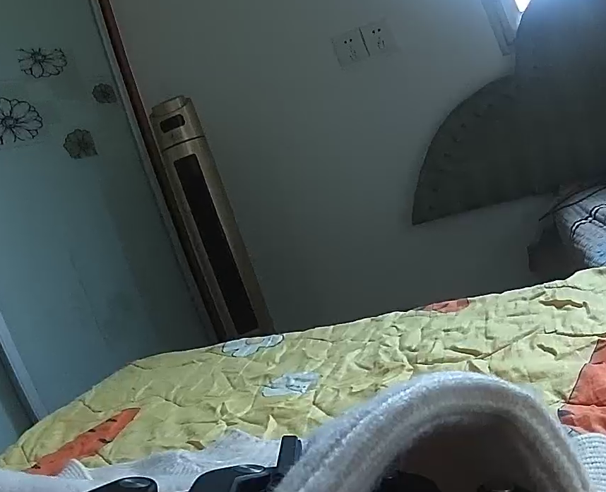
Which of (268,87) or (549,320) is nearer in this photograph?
(549,320)

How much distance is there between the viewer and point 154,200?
1672 mm

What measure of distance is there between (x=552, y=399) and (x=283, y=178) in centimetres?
126.1

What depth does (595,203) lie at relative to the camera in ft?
3.311

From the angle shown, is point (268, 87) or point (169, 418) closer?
point (169, 418)

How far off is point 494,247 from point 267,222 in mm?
677

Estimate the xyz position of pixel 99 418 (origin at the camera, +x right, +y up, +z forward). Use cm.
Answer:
(-28.8, -23.3, 66.9)

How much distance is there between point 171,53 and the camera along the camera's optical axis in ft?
5.293

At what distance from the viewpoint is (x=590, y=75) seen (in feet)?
3.969

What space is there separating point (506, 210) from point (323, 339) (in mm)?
883

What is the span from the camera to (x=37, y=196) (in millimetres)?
1220

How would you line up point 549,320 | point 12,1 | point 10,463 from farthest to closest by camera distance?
point 12,1
point 10,463
point 549,320

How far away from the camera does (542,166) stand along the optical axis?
131.3 cm

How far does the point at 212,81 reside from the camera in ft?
5.207

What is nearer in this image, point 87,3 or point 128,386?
point 128,386

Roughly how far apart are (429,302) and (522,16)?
0.864 metres

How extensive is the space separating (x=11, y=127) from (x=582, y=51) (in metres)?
1.487

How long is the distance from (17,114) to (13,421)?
77.2 centimetres

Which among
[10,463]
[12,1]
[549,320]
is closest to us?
[549,320]

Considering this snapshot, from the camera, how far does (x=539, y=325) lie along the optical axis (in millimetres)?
520

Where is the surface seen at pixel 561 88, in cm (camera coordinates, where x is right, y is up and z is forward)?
(68.0, 44.3, 124.9)

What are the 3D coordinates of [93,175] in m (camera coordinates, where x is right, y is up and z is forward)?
(-0.600, 0.217, 1.431)

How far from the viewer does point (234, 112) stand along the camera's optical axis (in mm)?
1582
